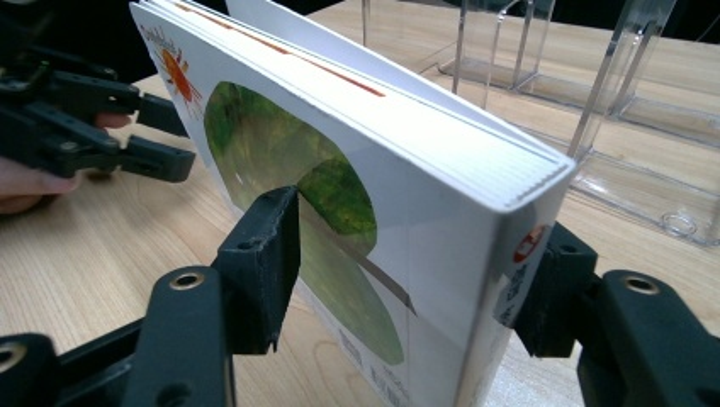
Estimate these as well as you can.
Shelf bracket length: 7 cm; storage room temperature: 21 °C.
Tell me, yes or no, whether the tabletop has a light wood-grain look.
Yes, it does.
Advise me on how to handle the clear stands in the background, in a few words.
Gently, to avoid scratching or cracking them.
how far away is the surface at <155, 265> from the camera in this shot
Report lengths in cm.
It's roughly 21.2 centimetres from the lens.
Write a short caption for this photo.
Robot gripper holding a children's board book
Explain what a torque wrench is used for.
A torque wrench is used to tighten a bolt or nut to a specific torque.
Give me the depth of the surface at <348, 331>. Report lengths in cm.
14.1 centimetres, roughly.
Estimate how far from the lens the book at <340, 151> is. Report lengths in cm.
It's roughly 7.7 centimetres from the lens.
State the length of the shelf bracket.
The shelf bracket is 7 cm long.
